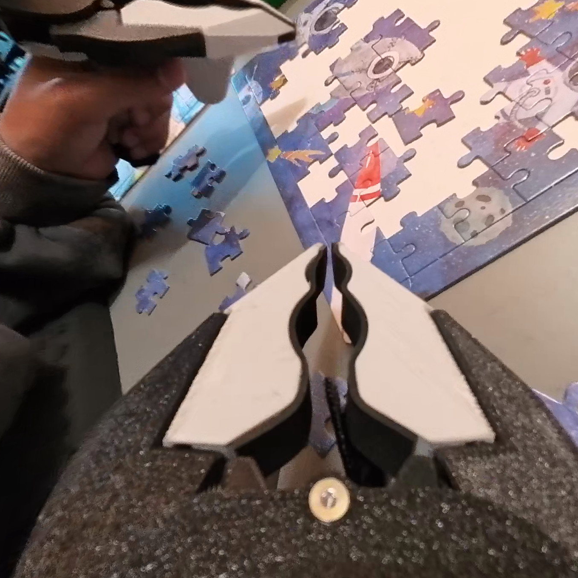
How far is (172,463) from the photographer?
64mm

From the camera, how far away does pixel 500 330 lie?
0.14 m

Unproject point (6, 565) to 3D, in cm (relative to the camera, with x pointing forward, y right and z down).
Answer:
(21.7, -15.3, 15.3)

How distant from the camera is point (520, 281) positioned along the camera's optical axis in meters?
0.14

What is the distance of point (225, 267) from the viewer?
0.25m

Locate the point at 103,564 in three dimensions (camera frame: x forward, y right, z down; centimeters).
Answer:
(5.0, -2.4, 3.6)

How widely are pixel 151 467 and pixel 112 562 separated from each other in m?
0.01

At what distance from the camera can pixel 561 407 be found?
0.376ft

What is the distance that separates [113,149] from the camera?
0.28 m

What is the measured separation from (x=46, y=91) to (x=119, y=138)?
0.05m

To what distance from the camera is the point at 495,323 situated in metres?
0.14

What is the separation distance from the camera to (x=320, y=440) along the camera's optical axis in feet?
0.55

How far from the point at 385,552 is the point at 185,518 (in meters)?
0.03

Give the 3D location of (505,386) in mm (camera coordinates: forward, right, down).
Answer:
(68, 47, 21)

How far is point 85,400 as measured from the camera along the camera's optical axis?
26.0cm

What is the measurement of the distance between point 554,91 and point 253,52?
0.28 m
